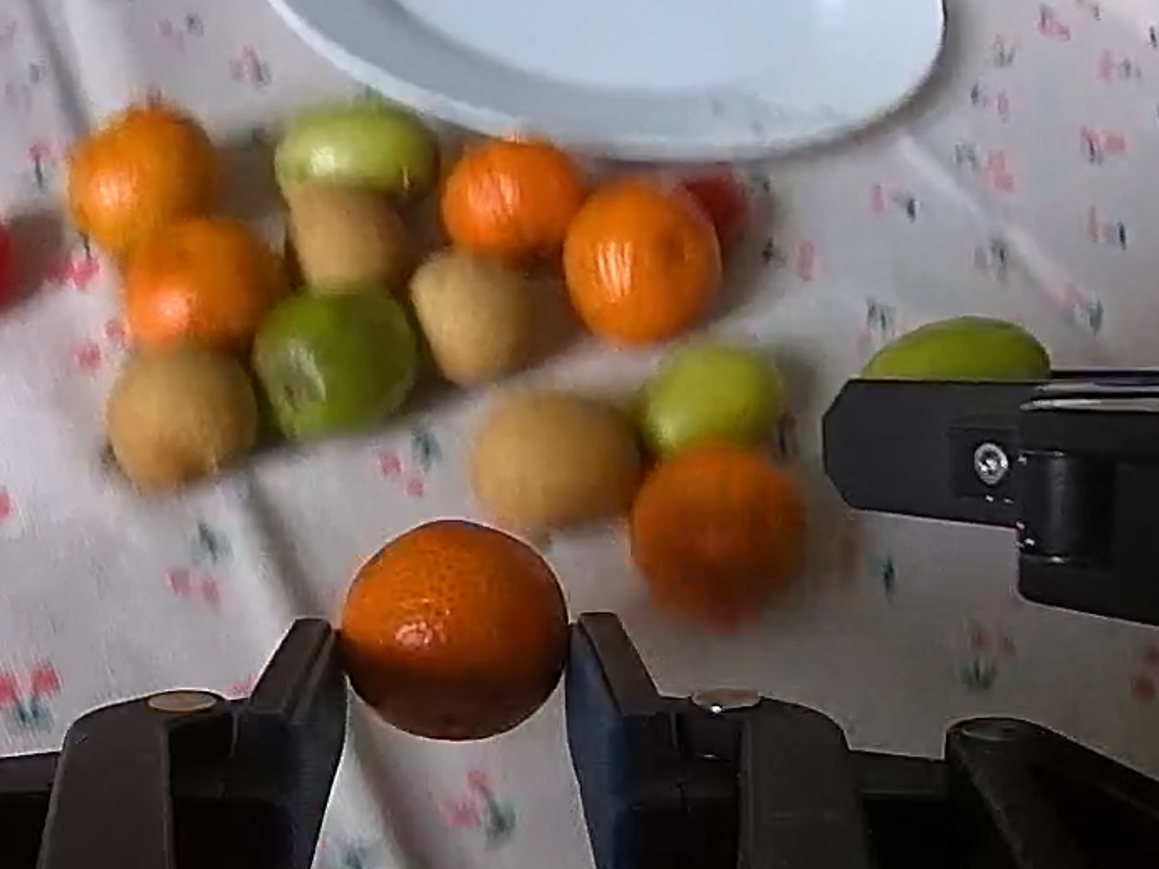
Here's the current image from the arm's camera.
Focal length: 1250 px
Where should a robot be, left or right of the green fruit at (337, 356), to pull it away from the side edge of the picture it's nearest? Right
Were the green fruit at (337, 356) exchanged with an item placed at the very middle of the picture, in which direction, left or right, would the green fruit at (337, 356) be carried? Right
